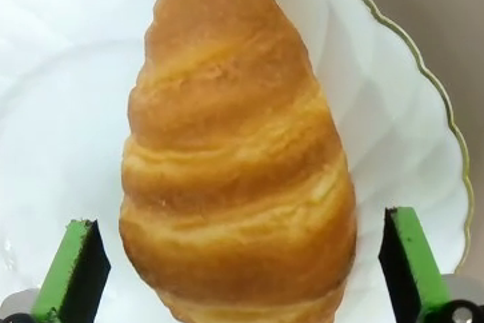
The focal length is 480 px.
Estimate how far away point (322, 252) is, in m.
0.118
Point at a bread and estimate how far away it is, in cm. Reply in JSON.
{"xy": [238, 226], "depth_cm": 11.4}
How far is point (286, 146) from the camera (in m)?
0.113
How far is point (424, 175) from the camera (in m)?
0.141
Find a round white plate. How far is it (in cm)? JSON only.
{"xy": [24, 59], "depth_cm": 14.8}
